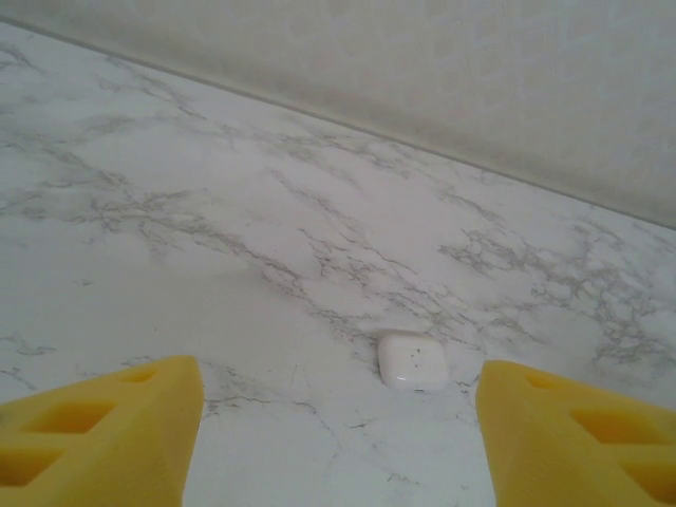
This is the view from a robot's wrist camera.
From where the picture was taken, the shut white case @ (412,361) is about 323 millimetres away.
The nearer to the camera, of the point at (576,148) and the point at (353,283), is the point at (353,283).
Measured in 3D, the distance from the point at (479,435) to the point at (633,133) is 493 millimetres.
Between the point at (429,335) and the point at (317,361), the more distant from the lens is the point at (429,335).
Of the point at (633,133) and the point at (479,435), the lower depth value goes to the point at (479,435).
